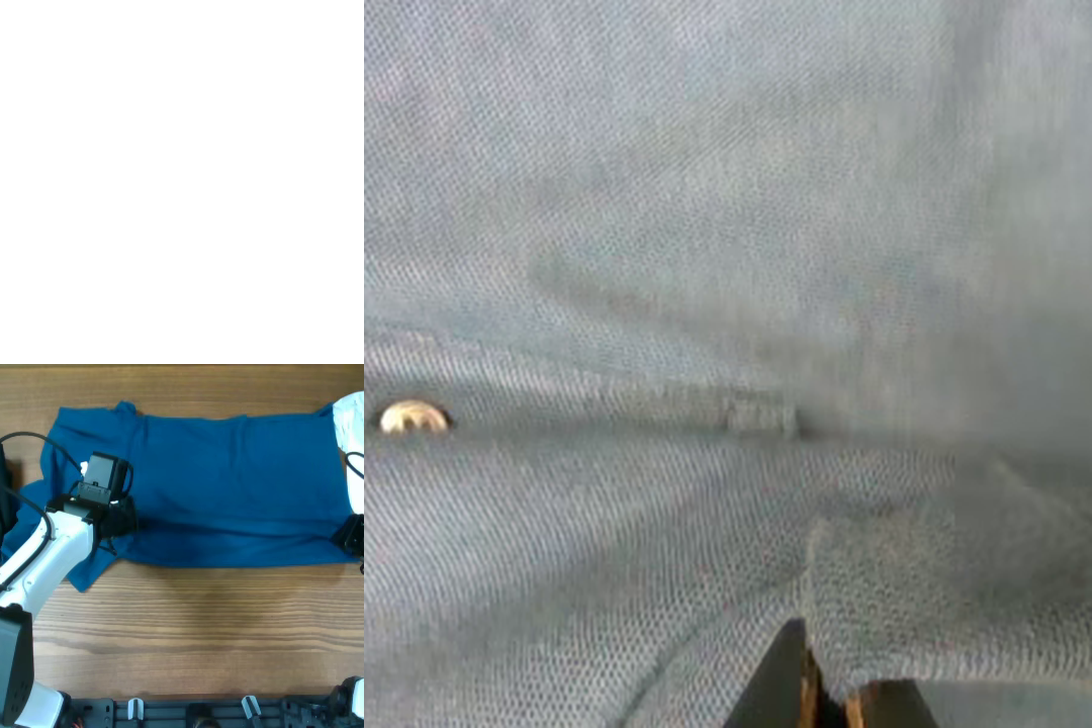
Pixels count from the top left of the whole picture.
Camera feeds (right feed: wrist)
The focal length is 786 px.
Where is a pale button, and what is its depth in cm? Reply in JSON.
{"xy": [413, 418], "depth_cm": 14.1}
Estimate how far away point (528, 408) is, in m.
0.144
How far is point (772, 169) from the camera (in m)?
0.151
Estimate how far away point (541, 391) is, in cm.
14.4
